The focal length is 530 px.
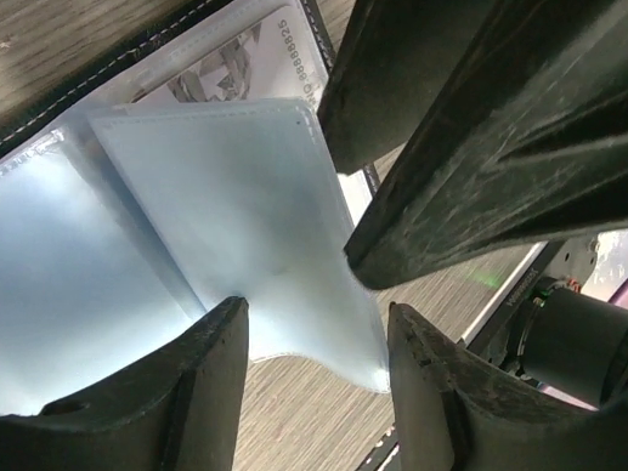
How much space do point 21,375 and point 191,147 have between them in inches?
2.96

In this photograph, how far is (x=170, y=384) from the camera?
0.084 metres

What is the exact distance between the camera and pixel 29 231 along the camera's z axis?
0.123m

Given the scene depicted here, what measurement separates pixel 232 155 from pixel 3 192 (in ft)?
0.178

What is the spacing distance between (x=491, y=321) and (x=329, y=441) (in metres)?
0.135

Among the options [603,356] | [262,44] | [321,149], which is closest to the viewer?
[321,149]

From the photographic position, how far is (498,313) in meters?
0.320

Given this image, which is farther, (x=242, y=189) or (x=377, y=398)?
(x=377, y=398)

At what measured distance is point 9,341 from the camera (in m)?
0.128

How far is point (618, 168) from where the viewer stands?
0.093 metres

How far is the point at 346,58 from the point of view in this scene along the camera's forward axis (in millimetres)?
107

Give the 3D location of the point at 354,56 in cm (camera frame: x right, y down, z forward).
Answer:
(0.8, -3.6, 10.6)

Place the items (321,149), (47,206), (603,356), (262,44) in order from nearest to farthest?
(321,149) < (47,206) < (262,44) < (603,356)

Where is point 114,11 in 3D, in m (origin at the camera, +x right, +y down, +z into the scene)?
(-0.047, -0.053, 0.124)

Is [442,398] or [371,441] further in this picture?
[371,441]

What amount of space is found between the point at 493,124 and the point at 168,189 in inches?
3.12

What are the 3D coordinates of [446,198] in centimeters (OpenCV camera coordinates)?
(2.2, -0.6, 8.5)

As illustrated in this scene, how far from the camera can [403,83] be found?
4.42 inches

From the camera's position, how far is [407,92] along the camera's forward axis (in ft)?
0.376

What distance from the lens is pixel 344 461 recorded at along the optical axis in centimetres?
25.2

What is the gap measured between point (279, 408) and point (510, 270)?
18.2 cm

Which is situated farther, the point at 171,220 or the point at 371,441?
the point at 371,441

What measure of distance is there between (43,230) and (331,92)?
2.95 inches
